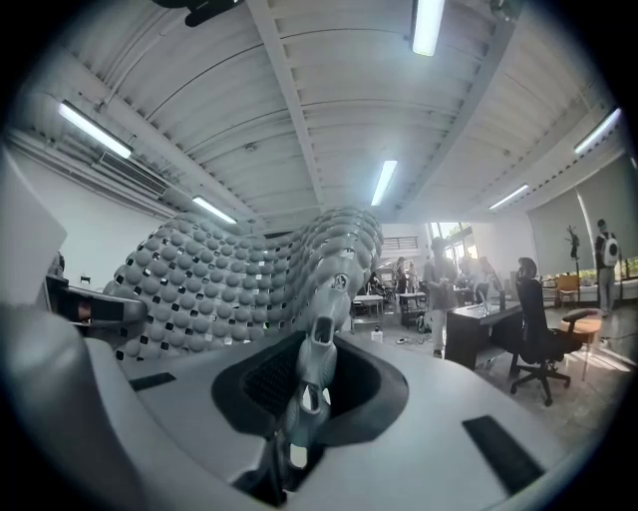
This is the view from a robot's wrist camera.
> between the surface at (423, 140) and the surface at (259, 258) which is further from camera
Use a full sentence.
Between the surface at (423, 140) and the surface at (259, 258), the greater distance from the camera belongs to the surface at (423, 140).
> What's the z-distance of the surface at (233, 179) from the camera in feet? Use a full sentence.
Looking through the camera, the surface at (233, 179) is about 7.0 ft away.
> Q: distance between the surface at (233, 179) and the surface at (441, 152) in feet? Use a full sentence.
Between the surface at (233, 179) and the surface at (441, 152), the distance is 10.3 ft.
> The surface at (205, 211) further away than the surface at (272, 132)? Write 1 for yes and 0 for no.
1
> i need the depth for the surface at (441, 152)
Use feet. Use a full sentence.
From where the picture was taken, the surface at (441, 152) is about 4.8 ft away.
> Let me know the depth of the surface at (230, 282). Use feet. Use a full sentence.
The surface at (230, 282) is at a depth of 0.6 ft.
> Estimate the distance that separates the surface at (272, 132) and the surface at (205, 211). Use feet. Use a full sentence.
The distance separating the surface at (272, 132) and the surface at (205, 211) is roughly 8.3 ft.
